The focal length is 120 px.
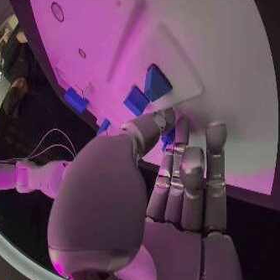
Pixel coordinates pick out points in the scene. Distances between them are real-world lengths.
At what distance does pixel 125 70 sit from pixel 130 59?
0.016m

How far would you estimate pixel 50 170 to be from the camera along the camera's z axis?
1.084 feet

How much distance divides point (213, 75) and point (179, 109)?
0.050 meters

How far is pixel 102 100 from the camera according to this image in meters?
0.215

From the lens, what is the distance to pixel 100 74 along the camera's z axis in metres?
0.134

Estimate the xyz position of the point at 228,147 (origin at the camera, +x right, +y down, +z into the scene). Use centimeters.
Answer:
(10.1, 0.5, 10.5)

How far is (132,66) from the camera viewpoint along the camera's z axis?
0.335 feet

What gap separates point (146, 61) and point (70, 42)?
110 millimetres

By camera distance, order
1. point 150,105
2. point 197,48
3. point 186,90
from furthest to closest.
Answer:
point 150,105
point 186,90
point 197,48

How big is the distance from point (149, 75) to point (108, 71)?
6.1 centimetres

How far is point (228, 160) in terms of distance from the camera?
0.118 metres

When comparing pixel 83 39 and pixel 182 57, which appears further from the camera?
pixel 83 39

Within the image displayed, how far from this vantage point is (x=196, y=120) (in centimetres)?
10.9

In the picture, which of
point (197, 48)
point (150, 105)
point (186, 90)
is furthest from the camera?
point (150, 105)

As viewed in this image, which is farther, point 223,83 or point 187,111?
point 187,111

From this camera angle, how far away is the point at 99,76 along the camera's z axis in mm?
141

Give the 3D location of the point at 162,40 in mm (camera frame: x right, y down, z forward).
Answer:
(16, -56, 68)

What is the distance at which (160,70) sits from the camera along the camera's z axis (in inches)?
3.35

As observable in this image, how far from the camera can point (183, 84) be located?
0.270 feet

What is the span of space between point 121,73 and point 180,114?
0.074 metres

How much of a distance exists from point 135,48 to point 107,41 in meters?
0.027

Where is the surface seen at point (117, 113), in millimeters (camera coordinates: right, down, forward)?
(-43, -42, 216)
